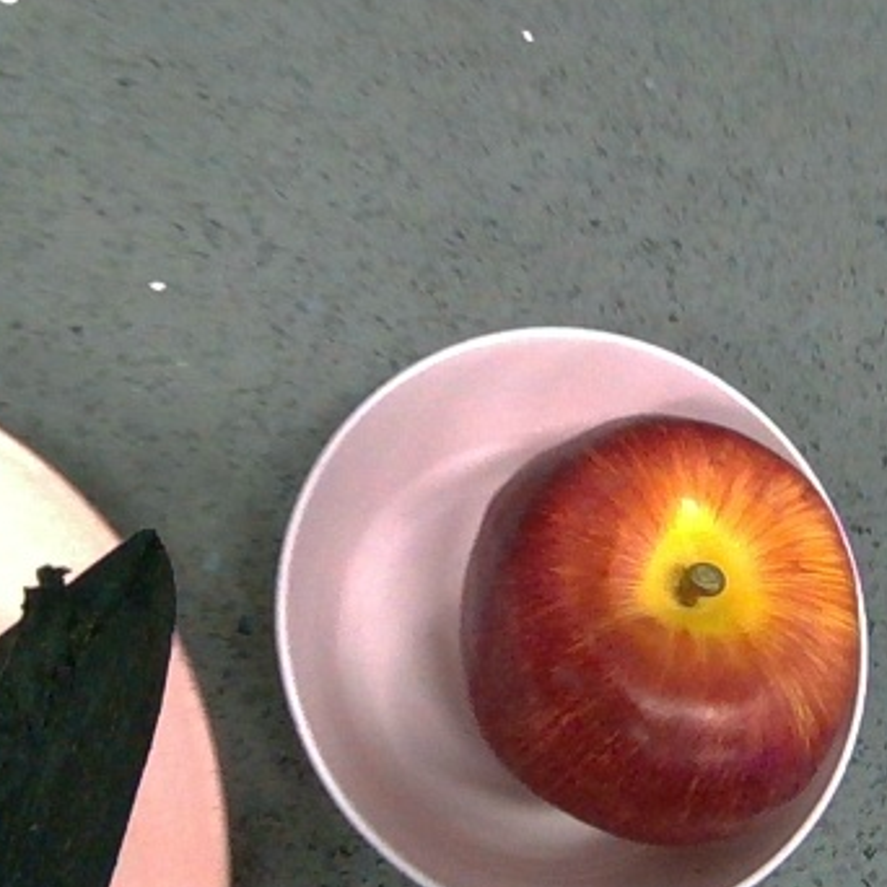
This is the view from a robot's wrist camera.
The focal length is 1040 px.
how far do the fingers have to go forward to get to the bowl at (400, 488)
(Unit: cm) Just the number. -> 11.8
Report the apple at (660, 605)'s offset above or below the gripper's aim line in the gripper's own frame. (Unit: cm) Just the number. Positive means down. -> 5.8
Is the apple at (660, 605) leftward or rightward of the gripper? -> right
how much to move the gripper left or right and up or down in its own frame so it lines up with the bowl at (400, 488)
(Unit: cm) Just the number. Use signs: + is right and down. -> [-3.3, 7.6]
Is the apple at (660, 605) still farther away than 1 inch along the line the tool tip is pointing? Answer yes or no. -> Yes.
